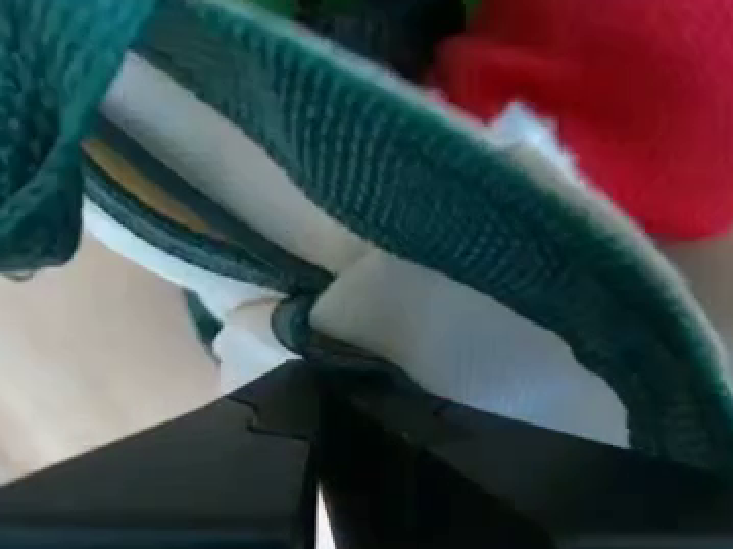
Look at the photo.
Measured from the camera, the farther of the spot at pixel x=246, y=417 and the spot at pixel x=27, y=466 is the spot at pixel x=27, y=466.
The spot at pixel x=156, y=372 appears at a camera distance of 176 millimetres.
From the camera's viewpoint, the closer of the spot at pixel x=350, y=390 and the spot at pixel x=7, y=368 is the spot at pixel x=350, y=390.
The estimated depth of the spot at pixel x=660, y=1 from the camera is 99 millimetres.
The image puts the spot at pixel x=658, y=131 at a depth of 106 millimetres.
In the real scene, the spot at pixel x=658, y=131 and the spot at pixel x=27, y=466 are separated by 160 millimetres, point to point.
